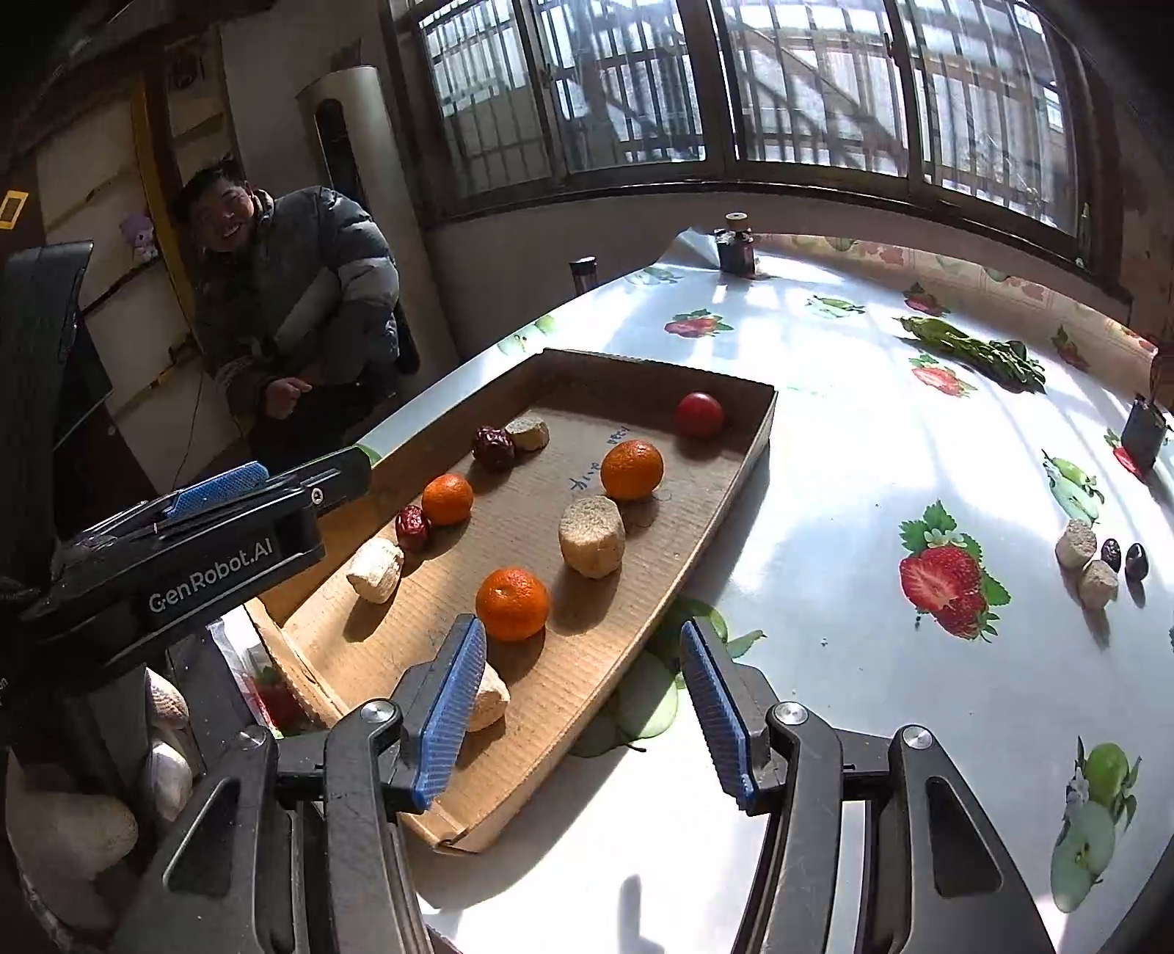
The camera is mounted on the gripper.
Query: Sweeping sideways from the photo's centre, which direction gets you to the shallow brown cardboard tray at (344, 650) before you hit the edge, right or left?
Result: left
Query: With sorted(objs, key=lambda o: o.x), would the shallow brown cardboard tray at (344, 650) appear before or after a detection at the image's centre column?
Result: before
